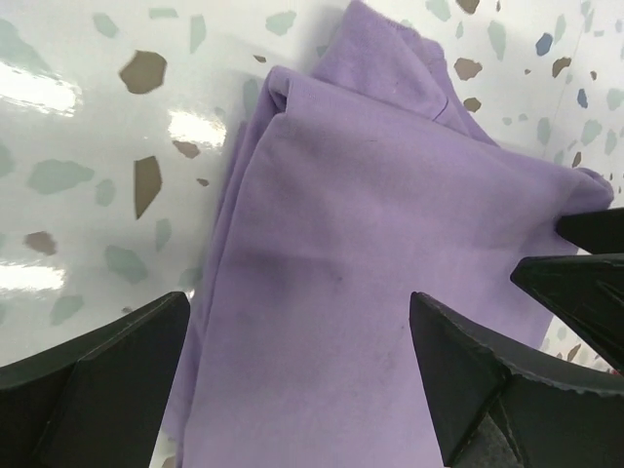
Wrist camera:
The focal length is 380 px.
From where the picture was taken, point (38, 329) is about 155 millimeters away.
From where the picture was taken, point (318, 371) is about 195 millimeters away.
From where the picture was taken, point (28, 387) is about 66 millimeters away.
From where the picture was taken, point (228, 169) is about 173 millimeters away.
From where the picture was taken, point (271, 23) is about 167 millimeters away.
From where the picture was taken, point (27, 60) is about 135 millimeters away.
